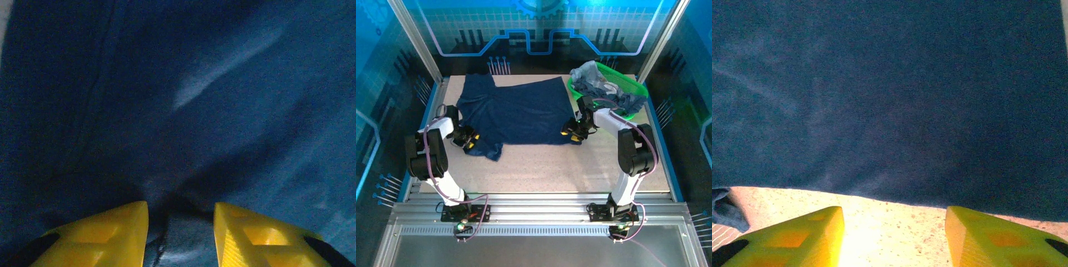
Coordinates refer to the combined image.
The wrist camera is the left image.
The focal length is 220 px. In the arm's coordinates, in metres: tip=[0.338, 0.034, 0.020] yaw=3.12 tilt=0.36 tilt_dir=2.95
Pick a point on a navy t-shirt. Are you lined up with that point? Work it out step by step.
Navy t-shirt: at (195, 100)
Where the gripper would land: (175, 200)
Gap right in the image ≈ 0.008 m
Gap up in the image ≈ 0.047 m
Image right, in the arm's axes = (cos(yaw), sin(yaw)) = (cos(3.12), sin(3.12)) = (-1.000, 0.022)
Image up, in the arm's axes = (-sin(yaw), cos(yaw)) = (-0.022, -1.000)
Move = gap right × image right + gap up × image up = 0.008 × (-1.000, 0.022) + 0.047 × (-0.022, -1.000) = (-0.009, -0.047) m
New position = tip + move = (0.338, 0.034) + (-0.009, -0.047) = (0.329, -0.013) m
Distance to move = √((-0.009)² + (-0.047)²) = 0.048 m
Lined up (within 0.02 m)? 0.048 ≥ 0.02, so no
